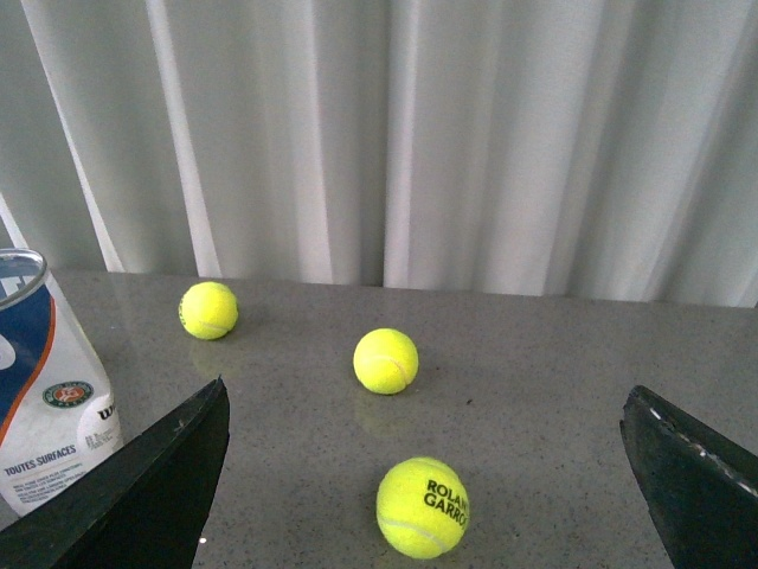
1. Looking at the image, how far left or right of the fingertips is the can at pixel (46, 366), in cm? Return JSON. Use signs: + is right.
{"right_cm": -20}
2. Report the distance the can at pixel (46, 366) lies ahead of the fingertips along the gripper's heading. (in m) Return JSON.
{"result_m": 0.13}
